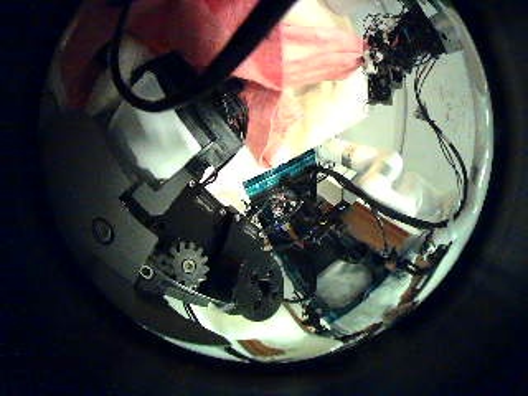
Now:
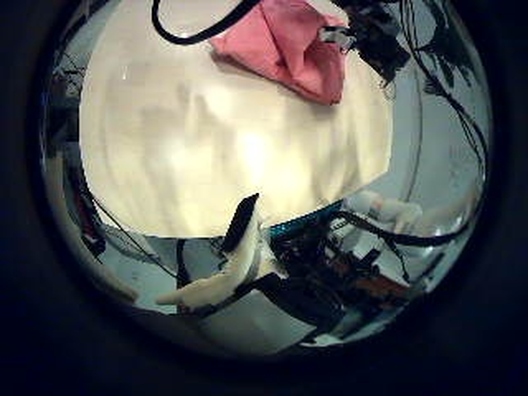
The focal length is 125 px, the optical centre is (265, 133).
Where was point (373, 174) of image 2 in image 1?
[348, 121]
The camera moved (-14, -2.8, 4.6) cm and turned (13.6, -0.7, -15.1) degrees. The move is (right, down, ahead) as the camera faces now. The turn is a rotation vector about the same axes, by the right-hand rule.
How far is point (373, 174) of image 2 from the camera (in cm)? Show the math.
In image 1: (348, 121)
Lens distortion: too large to triangulate
Depth by eye: about 43.6 cm
